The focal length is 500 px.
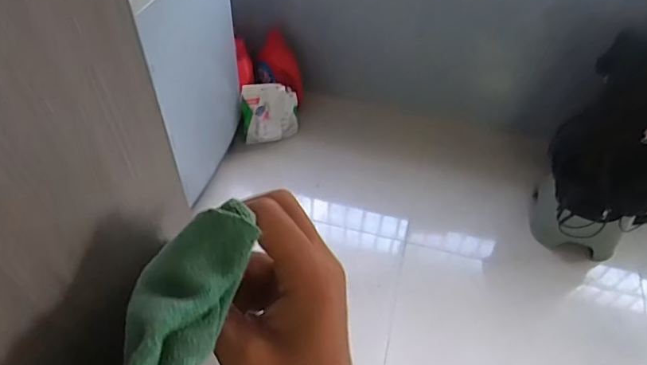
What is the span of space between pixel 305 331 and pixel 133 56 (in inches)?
5.61

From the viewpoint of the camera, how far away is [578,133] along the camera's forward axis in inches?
58.19

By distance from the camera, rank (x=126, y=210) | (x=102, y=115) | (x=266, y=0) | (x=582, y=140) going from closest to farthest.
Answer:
(x=102, y=115) → (x=126, y=210) → (x=582, y=140) → (x=266, y=0)

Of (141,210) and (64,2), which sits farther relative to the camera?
(141,210)

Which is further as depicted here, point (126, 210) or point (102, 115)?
point (126, 210)

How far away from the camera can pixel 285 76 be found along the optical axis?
1976 millimetres

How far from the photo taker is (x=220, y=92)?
1.649 metres

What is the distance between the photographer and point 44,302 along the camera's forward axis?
20.3 cm

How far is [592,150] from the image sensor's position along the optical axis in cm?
139.9

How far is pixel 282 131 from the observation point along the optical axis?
1875mm

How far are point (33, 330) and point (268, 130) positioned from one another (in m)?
1.674

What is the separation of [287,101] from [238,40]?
29.6 cm

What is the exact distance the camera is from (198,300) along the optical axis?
0.203 m

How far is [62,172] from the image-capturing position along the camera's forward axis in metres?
0.192

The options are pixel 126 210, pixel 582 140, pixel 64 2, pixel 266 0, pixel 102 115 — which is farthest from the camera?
pixel 266 0

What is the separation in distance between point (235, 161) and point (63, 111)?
203.1cm

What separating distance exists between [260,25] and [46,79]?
1.757 m

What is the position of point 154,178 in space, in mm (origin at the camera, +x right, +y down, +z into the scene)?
(-91, -2, 276)

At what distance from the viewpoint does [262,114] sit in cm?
181.5

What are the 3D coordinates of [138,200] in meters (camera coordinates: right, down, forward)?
(-0.093, 0.009, 0.258)

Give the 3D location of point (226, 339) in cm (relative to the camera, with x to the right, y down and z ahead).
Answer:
(-4.3, 6.9, 22.5)

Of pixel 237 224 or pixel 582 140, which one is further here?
pixel 582 140

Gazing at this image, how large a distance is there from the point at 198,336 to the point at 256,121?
1654 millimetres
